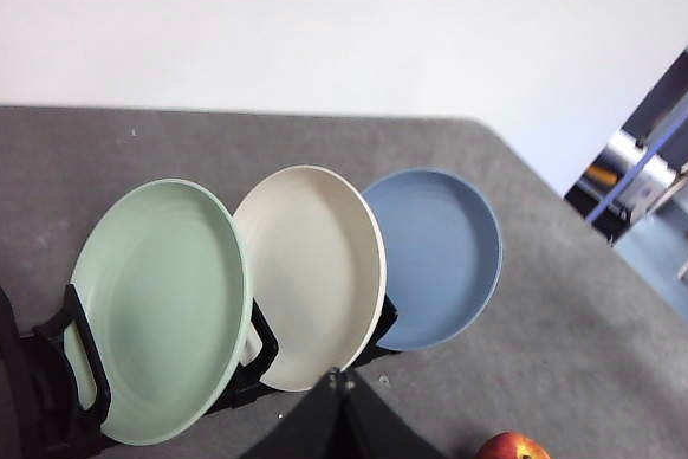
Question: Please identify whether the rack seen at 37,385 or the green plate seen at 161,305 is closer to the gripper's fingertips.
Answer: The green plate

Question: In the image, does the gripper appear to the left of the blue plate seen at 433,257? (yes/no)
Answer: Yes

